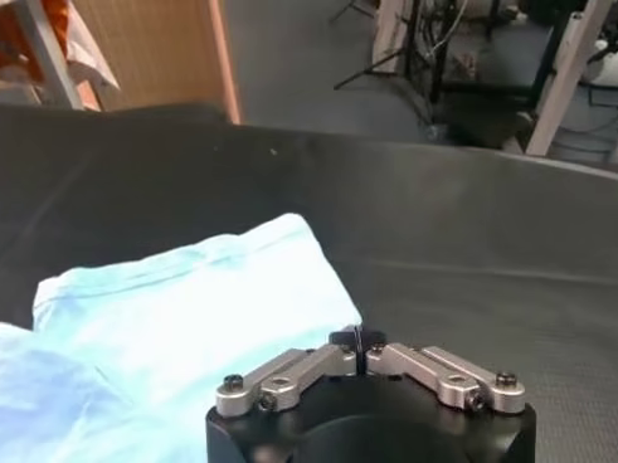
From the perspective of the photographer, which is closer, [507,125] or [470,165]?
[470,165]

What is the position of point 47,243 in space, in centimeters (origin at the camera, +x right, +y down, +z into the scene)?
(-17.2, 0.8, 28.2)

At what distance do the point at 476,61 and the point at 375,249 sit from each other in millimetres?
2544

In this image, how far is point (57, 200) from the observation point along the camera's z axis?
31.3 cm

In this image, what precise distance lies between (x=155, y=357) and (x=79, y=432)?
52 millimetres

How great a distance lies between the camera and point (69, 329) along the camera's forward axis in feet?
0.835

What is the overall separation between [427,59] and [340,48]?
0.758m

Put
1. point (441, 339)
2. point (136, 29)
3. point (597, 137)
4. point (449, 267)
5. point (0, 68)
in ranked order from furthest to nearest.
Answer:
1. point (597, 137)
2. point (136, 29)
3. point (0, 68)
4. point (449, 267)
5. point (441, 339)

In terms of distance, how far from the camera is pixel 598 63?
6.846 ft

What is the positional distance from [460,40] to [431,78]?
933 mm

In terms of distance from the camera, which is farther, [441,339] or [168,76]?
[168,76]

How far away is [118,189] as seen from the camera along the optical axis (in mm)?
321

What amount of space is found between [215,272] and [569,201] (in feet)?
0.851

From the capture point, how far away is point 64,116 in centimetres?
39.9

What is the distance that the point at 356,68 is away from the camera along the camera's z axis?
235.4 centimetres

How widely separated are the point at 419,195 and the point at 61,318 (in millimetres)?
248

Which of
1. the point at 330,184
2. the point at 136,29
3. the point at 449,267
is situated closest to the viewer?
the point at 449,267

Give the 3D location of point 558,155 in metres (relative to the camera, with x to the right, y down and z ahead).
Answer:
(1.091, -0.333, 1.741)

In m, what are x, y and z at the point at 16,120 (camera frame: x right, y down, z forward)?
(-0.267, -0.102, 0.396)

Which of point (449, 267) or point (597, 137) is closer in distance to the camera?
point (449, 267)

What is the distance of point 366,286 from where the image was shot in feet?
0.815

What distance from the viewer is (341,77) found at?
2275 millimetres

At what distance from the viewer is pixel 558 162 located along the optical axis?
33.1cm
